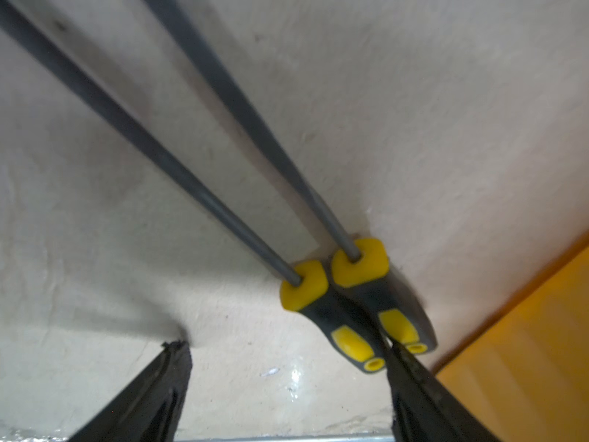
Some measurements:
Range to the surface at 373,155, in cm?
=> 6.4 cm
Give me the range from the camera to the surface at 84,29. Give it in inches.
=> 1.7 in
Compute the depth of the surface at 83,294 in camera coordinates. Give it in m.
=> 0.078 m
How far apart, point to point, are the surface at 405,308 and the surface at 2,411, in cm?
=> 17.9 cm
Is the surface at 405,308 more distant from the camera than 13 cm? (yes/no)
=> No
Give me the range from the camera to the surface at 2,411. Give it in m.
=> 0.110 m
